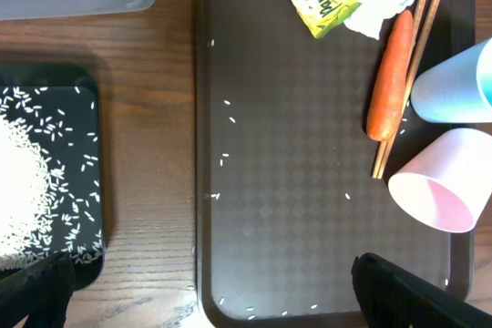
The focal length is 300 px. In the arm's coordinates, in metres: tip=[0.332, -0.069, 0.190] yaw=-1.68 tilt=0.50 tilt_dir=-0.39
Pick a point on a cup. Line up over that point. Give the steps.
Cup: pixel (456, 180)
Spot straight below the gripper: (184, 203)
Offset right in the image ~ 0.228 m
Offset up in the image ~ 0.025 m
Image right, in the arm's axes = (cos(yaw), sin(yaw)) = (cos(-1.68), sin(-1.68)) = (-0.109, -0.994)
Image up, in the arm's axes = (-sin(yaw), cos(yaw)) = (0.994, -0.109)
Move = offset right * image right + offset up * image up = 0.228 * (-0.109, -0.994) + 0.025 * (0.994, -0.109) = (0.000, -0.229) m
New position = tip + move = (0.332, -0.069) + (0.000, -0.229) = (0.332, -0.298) m
Distance to move = sqrt(0.000**2 + (-0.229)**2) = 0.229 m
Lined up before the move (within 0.02 m)? 0.229 >= 0.02, so no
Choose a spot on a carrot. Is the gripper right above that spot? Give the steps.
Carrot: pixel (384, 112)
Spot straight below the gripper: (184, 203)
Offset right in the image ~ 0.192 m
Offset up in the image ~ 0.090 m
Image right, in the arm's axes = (cos(yaw), sin(yaw)) = (cos(-1.68), sin(-1.68)) = (-0.109, -0.994)
Image up, in the arm's axes = (-sin(yaw), cos(yaw)) = (0.994, -0.109)
Move = offset right * image right + offset up * image up = 0.192 * (-0.109, -0.994) + 0.090 * (0.994, -0.109) = (0.069, -0.201) m
New position = tip + move = (0.332, -0.069) + (0.069, -0.201) = (0.401, -0.270) m
Distance to move = sqrt(0.069**2 + (-0.201)**2) = 0.213 m
Lined up (within 0.02 m)? 0.213 >= 0.02, so no
